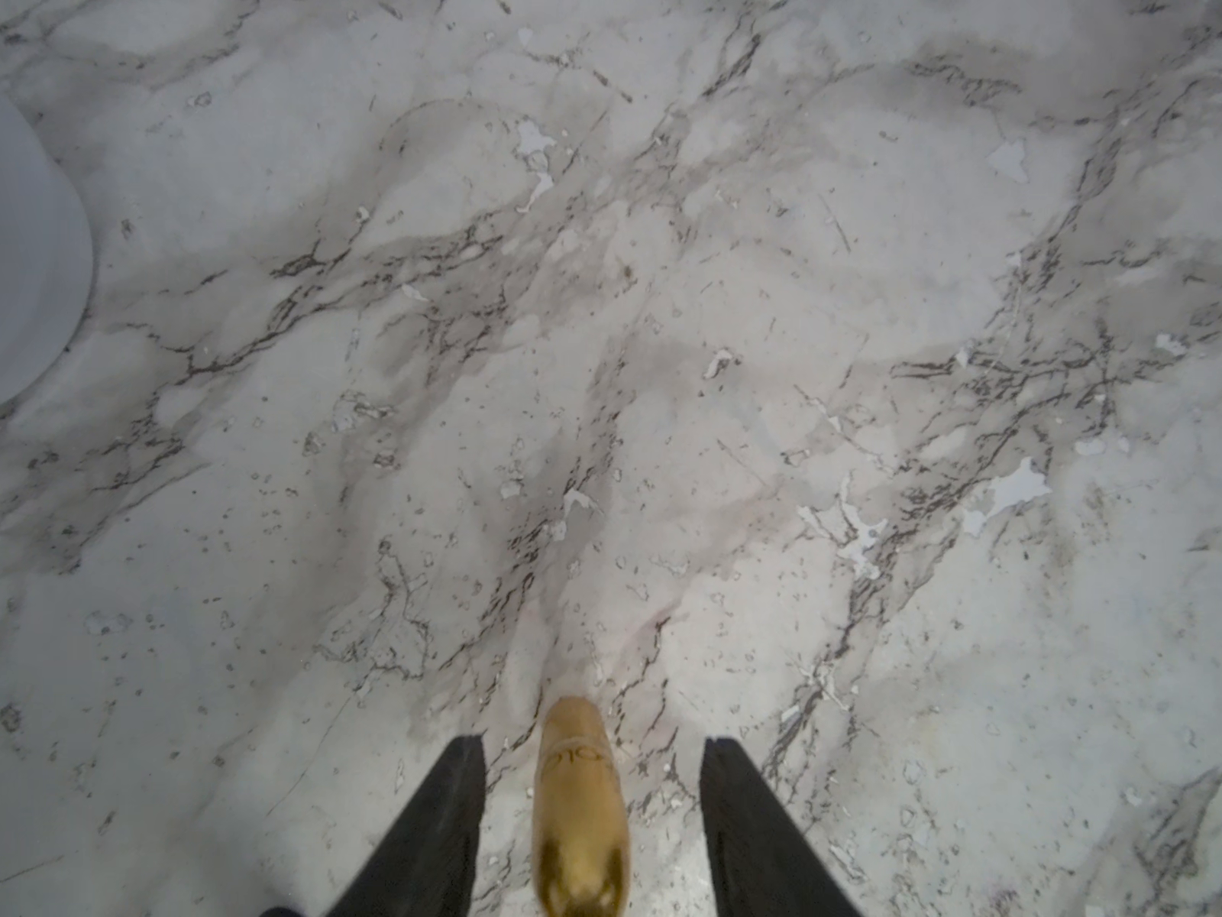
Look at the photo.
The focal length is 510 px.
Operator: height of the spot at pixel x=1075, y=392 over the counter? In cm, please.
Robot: 0.0 centimeters.
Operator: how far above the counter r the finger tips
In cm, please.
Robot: 5.6 centimeters.
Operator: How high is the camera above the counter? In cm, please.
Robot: 15.6 centimeters.
